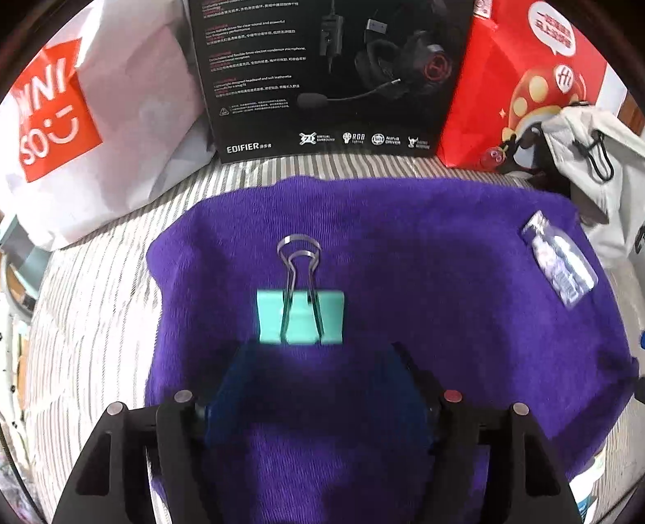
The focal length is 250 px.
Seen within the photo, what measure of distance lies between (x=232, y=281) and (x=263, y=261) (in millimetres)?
21

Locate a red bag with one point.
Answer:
(523, 78)

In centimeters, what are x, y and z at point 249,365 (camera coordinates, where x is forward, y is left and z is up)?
(10.8, 3.5, -4.8)

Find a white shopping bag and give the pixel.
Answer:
(96, 119)

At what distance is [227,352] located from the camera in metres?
0.102

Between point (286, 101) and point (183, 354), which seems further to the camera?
point (286, 101)

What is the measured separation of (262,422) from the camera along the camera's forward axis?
0.328 feet

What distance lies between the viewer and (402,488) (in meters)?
0.081

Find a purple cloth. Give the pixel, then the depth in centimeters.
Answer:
[404, 251], 15.4 centimeters

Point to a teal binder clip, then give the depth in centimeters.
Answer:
[300, 316], 11.7 centimeters

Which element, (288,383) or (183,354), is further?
(288,383)

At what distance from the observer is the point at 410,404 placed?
7.7 cm

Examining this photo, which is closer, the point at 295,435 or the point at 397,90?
the point at 295,435

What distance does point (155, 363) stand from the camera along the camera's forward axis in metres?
0.087

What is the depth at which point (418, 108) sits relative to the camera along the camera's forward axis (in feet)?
0.592

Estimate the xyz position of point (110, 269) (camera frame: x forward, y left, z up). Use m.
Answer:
(0.151, 0.171, -0.003)

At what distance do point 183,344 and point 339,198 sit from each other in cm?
11.2

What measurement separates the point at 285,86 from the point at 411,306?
0.180m

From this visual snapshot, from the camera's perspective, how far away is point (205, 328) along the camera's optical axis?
0.102m

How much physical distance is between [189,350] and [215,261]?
0.050 m

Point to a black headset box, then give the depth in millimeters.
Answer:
[322, 78], 156 millimeters

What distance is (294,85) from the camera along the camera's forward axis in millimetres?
158

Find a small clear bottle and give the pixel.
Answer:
[562,261]
